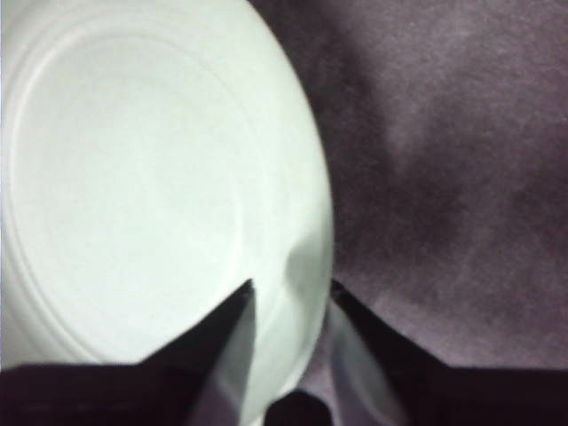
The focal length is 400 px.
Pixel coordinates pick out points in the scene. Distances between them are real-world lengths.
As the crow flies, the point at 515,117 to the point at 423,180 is 3cm.
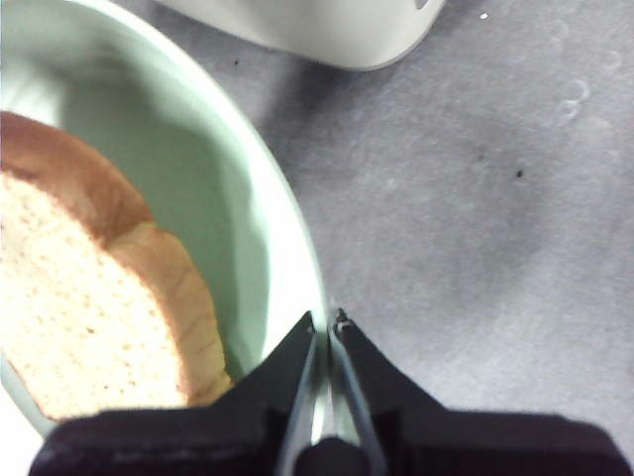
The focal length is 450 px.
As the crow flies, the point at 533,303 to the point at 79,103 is 25cm.
